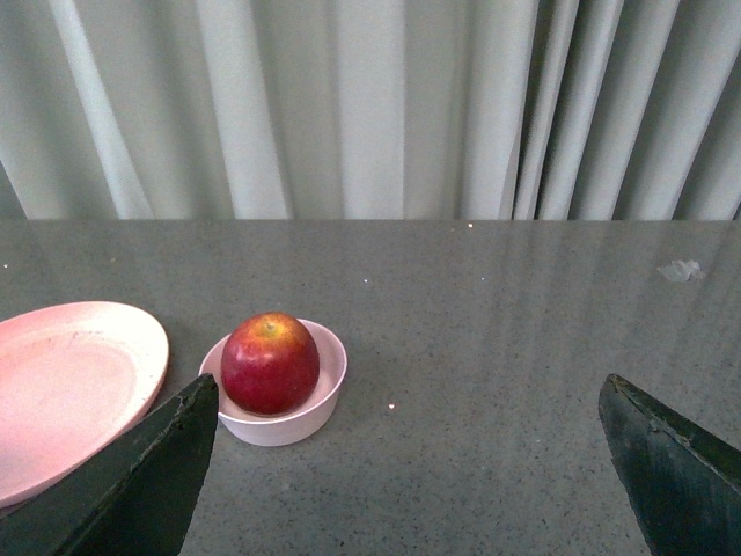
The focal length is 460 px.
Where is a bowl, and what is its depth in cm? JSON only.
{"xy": [284, 429], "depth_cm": 34.9}
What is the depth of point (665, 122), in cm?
62.2
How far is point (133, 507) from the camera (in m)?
0.070
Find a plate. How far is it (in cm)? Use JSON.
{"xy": [83, 365], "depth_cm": 43.7}
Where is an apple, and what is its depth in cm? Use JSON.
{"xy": [271, 356], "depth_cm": 34.4}
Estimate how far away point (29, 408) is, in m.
0.391
